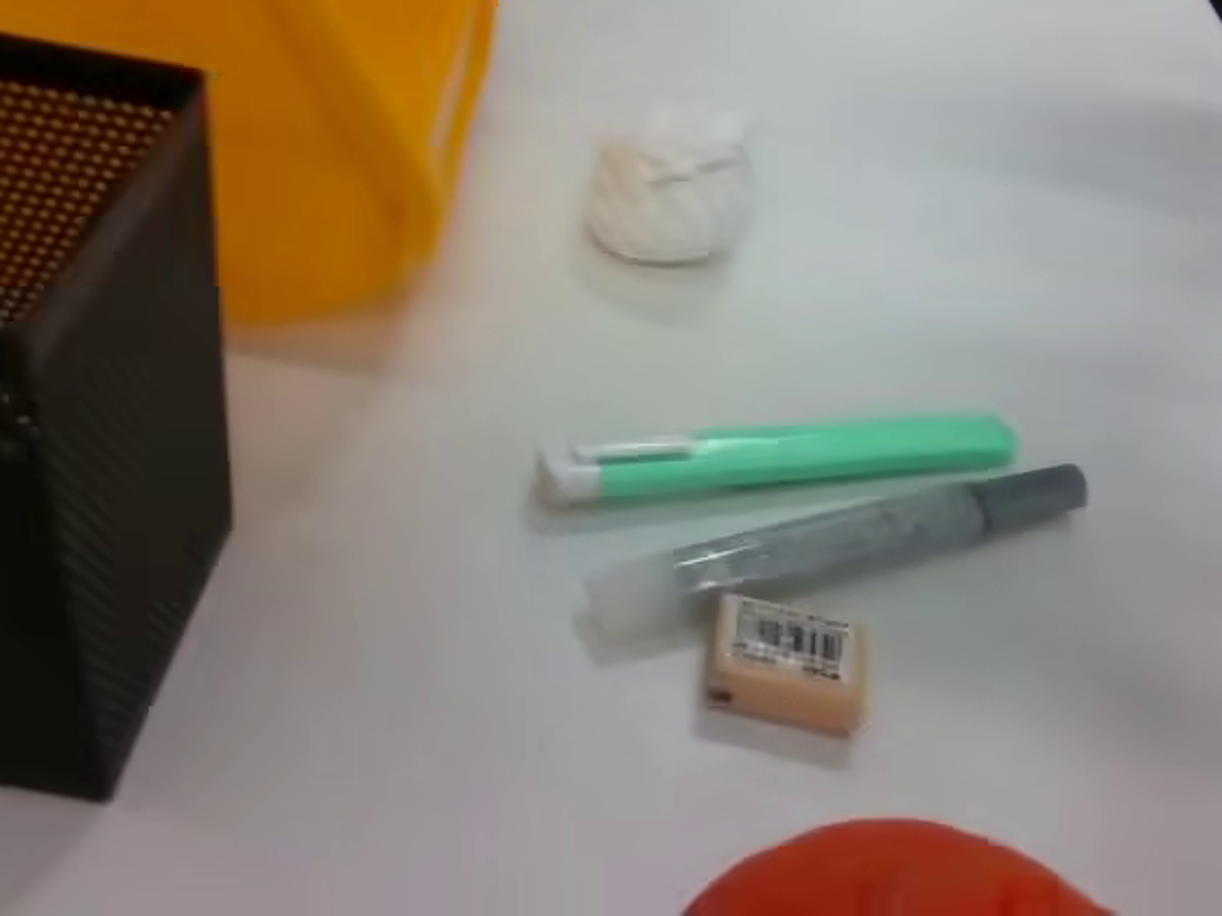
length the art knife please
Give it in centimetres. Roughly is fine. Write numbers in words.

Twelve centimetres

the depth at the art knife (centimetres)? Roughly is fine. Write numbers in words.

Thirty-one centimetres

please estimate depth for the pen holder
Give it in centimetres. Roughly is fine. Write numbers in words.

Nineteen centimetres

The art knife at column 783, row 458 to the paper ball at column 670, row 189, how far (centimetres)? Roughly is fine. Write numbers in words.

Fourteen centimetres

